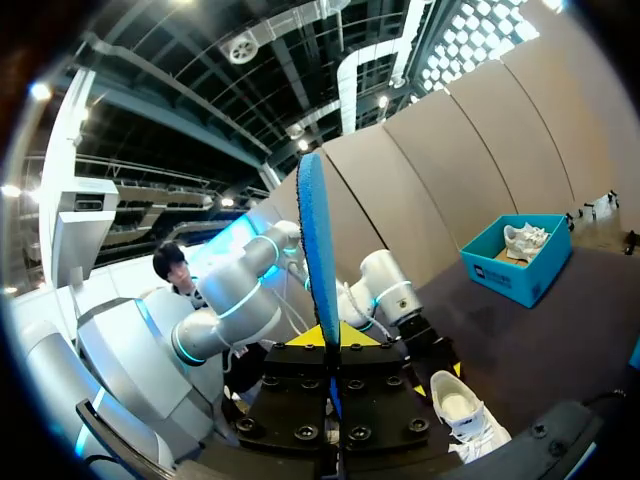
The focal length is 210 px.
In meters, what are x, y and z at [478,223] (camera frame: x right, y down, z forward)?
(1.426, -0.223, 1.721)

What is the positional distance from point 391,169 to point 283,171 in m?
5.570

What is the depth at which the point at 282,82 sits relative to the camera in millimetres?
3549

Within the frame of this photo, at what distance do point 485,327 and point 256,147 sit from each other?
252.54 inches

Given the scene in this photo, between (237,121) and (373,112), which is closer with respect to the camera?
(237,121)

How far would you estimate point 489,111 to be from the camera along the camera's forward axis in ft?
4.002

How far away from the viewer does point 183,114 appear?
266.8 centimetres

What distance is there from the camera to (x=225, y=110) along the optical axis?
3408mm

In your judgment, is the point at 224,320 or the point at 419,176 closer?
the point at 224,320

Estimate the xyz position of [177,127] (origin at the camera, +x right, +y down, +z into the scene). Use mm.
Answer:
(-2868, -2173, 2589)

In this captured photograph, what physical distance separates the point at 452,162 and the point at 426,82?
4.661 metres

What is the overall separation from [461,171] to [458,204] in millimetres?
325

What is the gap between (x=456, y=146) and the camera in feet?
5.189

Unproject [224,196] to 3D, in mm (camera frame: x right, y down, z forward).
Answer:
(-3373, -1526, 5736)

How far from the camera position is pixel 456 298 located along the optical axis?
2.304 ft

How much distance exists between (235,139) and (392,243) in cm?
507.2

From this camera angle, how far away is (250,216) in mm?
1990

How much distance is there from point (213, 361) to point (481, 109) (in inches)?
97.11

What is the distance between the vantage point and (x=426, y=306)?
802 millimetres

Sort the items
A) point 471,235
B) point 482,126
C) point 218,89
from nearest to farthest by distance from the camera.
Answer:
point 482,126, point 471,235, point 218,89

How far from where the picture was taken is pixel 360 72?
13.446 feet

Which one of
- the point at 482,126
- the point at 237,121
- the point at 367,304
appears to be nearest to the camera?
the point at 367,304

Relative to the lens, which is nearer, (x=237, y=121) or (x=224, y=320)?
(x=224, y=320)
